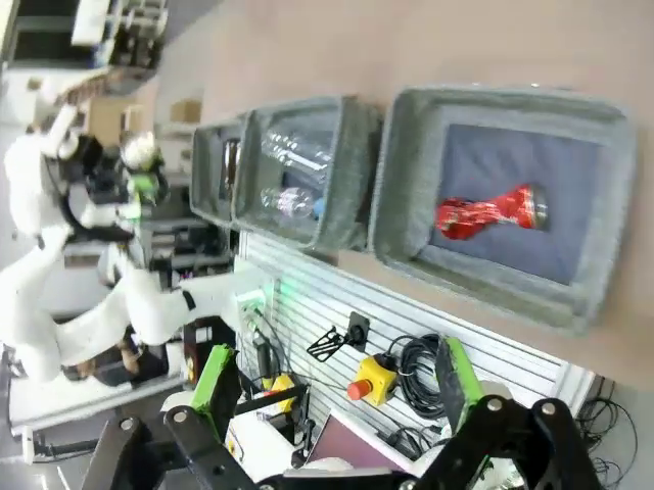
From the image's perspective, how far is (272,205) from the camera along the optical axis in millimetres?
732

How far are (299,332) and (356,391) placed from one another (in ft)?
1.027

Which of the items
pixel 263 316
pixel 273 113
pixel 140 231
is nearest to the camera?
pixel 273 113

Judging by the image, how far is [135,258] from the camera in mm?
2346

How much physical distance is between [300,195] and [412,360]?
0.381 m

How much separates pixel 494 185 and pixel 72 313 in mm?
5750

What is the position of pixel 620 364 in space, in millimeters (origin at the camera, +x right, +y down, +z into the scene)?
(323, 124, 304)

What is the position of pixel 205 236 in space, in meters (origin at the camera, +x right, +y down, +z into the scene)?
(-0.832, -0.108, 2.451)

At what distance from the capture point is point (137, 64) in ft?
12.795

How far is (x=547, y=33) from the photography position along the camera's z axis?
0.330m

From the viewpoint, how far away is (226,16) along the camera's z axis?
899 mm

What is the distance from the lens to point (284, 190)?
0.721 metres

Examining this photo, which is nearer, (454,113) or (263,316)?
(454,113)

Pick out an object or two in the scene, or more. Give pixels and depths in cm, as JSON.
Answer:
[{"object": "red can", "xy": [488, 215], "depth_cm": 37.9}]

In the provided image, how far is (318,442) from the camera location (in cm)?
81.5

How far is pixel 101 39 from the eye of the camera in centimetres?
349.0

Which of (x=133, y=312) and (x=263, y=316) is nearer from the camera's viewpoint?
(x=133, y=312)

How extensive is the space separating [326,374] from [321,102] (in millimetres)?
650
